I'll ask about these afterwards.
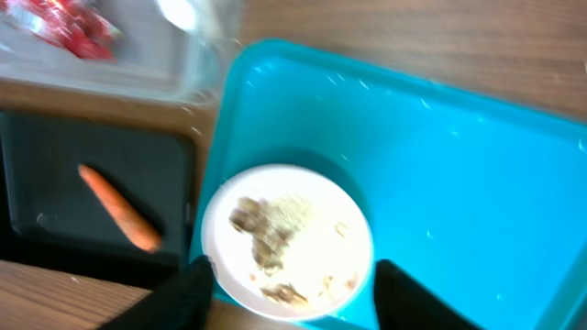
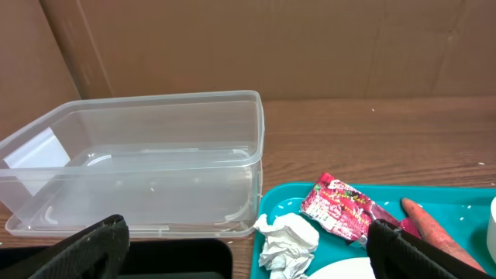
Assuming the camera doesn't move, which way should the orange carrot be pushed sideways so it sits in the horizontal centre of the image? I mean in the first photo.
right
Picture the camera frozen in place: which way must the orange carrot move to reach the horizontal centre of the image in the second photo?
left
